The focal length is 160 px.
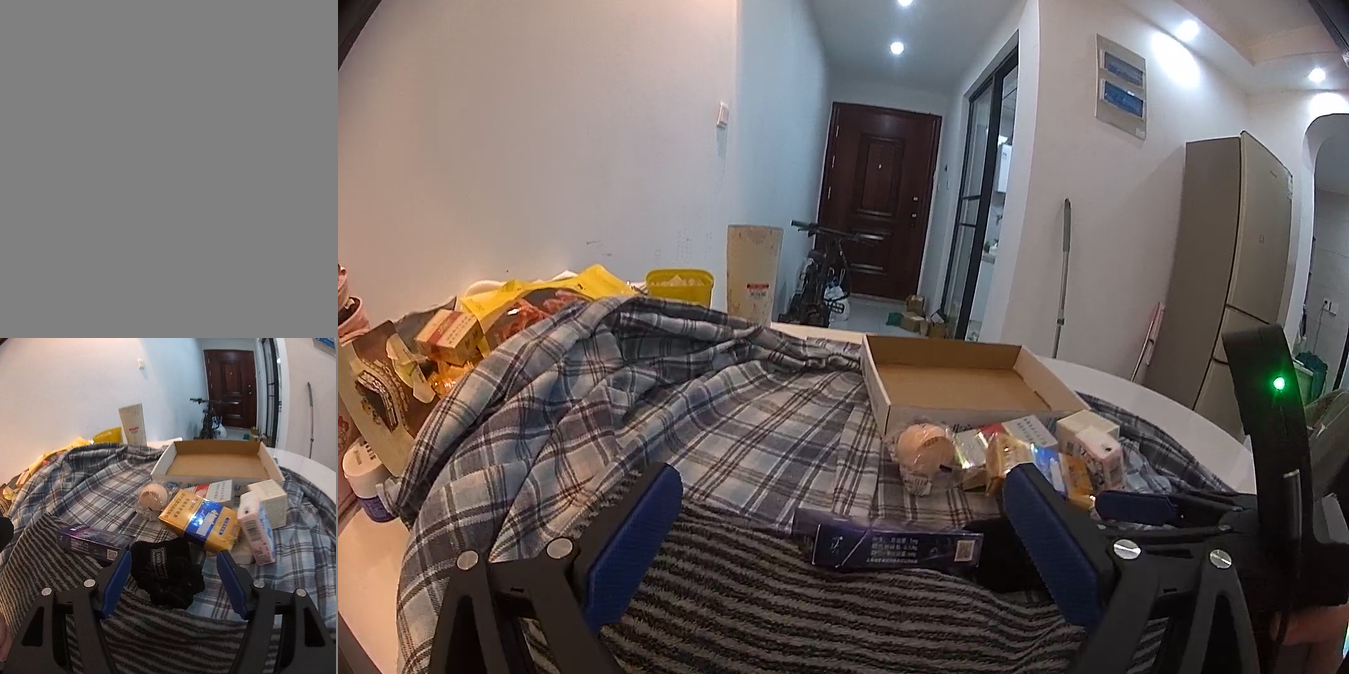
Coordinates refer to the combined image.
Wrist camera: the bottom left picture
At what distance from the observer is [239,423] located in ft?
10.821

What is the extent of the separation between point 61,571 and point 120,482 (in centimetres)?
25.4

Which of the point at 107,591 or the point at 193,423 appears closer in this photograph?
the point at 107,591

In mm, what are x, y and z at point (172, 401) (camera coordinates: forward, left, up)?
(1612, -40, 1248)

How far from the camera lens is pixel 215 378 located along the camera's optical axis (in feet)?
9.121

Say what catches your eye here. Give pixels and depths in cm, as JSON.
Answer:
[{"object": "pink tissue pack", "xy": [256, 529], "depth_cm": 13.0}, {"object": "black scrunchie", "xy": [168, 571], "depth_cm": 13.7}, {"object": "empty cardboard box", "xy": [163, 465], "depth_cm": 33.1}, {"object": "purple box", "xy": [93, 541], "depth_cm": 16.0}, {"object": "cream carton", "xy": [269, 498], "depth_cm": 16.2}, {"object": "plaid cloth", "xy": [82, 483], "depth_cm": 34.0}]

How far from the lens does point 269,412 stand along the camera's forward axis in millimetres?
1981

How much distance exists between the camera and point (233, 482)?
0.240 m

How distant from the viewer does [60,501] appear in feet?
0.960

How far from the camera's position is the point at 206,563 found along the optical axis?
174mm

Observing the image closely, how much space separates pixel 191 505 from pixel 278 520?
121 mm

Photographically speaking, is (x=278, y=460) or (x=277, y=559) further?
(x=278, y=460)

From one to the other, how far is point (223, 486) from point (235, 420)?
4063mm

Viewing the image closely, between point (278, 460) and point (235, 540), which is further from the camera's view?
point (278, 460)

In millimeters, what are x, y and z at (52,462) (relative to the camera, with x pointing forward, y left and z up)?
(357, 334, 129)

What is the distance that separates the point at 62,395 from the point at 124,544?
2.829 ft

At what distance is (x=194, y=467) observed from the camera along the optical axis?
0.354 m

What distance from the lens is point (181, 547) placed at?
6.09 inches
